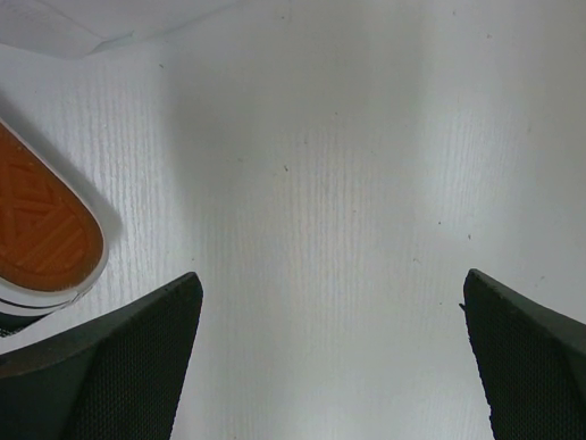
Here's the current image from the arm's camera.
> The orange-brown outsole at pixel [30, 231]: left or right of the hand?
left
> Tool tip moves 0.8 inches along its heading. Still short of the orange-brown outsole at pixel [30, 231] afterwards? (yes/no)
yes
